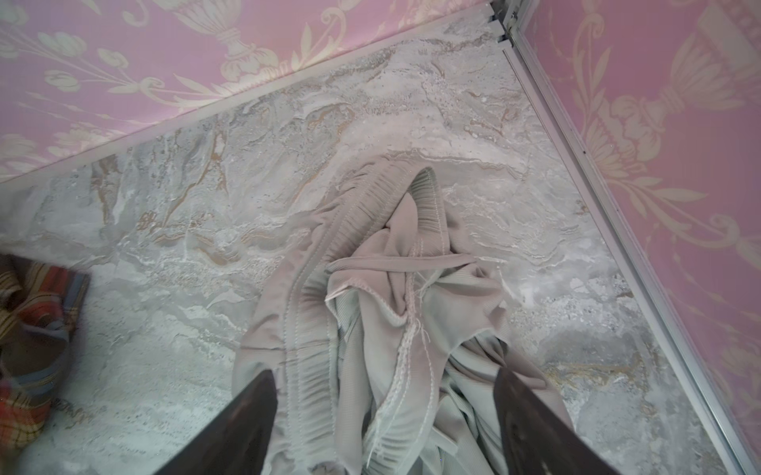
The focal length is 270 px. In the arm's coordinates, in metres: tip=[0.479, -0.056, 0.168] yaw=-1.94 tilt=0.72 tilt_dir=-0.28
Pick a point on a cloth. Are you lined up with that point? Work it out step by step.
Cloth: pixel (376, 333)
Going straight down, the gripper lands at: (387, 352)
Error right in the image ≈ -0.006 m
Error up in the image ≈ 0.010 m
Image right, in the arm's axes = (cos(yaw), sin(yaw)) = (cos(-1.94), sin(-1.94)) = (-0.361, -0.933)
Image up, in the arm's axes = (-sin(yaw), cos(yaw)) = (0.933, -0.361)
Move = error right × image right + error up × image up = -0.006 × (-0.361, -0.933) + 0.010 × (0.933, -0.361) = (0.011, 0.002) m
Goal = tip + move = (0.479, -0.056) + (0.011, 0.002) = (0.490, -0.054) m
Distance to move = √(0.011² + 0.002²) = 0.011 m
Lined up (within 0.02 m)? 0.011 < 0.02, so yes
